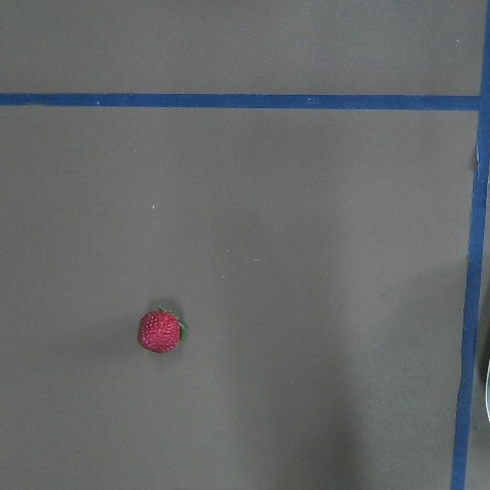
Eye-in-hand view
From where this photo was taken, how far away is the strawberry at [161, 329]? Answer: 0.348 m
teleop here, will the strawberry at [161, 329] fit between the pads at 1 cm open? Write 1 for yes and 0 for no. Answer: 0
